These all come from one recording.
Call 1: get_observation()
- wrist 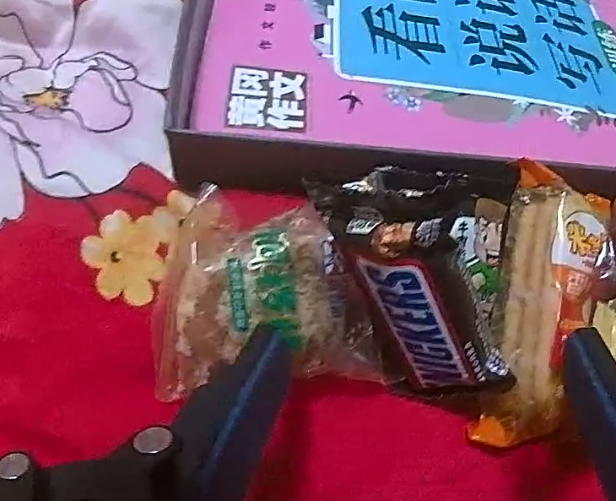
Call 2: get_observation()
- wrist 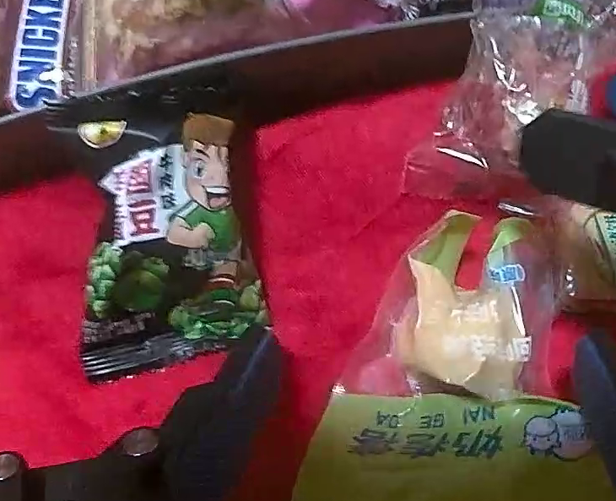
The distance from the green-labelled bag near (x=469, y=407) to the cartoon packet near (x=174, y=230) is 0.080 meters.
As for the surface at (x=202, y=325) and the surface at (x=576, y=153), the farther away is the surface at (x=202, y=325).
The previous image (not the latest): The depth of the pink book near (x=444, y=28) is 0.234 meters.
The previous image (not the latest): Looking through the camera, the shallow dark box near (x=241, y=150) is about 0.160 meters away.
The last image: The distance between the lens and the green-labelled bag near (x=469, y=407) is 0.118 meters.
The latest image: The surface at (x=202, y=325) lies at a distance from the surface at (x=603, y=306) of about 0.109 meters.
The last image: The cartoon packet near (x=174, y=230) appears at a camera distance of 0.113 meters.
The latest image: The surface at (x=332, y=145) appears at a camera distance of 0.140 meters.
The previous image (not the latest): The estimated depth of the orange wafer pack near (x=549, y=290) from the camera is 0.149 meters.
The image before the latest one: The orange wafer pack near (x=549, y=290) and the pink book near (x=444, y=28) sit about 0.150 meters from each other.
